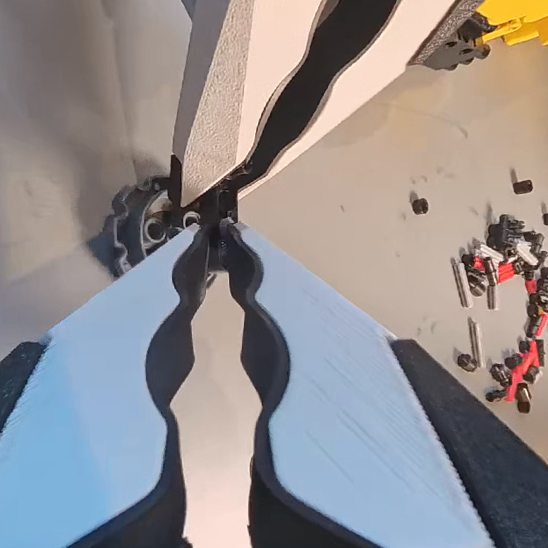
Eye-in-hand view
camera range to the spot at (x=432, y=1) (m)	0.143
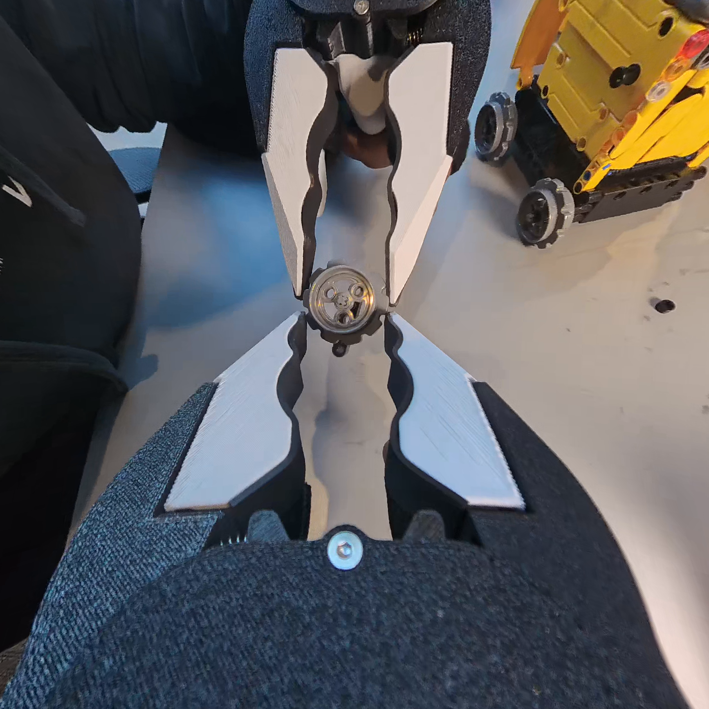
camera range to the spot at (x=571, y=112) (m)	0.180
